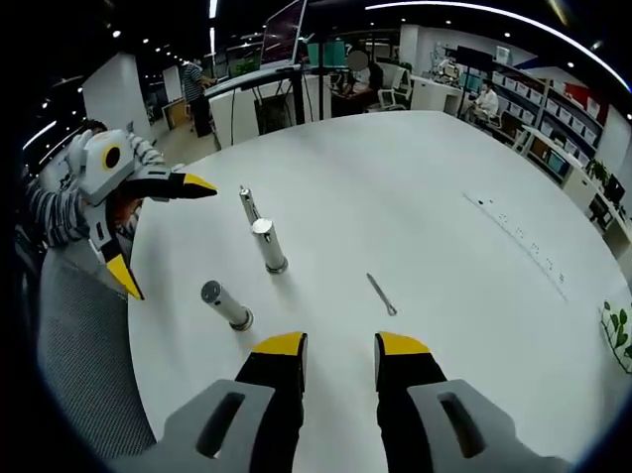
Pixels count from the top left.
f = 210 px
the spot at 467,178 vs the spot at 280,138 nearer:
spot at 467,178
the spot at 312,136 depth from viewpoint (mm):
478
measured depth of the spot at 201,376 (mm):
149
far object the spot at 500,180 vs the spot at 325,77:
spot at 325,77
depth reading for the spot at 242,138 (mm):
1748
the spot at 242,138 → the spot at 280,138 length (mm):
1560
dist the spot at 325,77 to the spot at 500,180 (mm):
1959
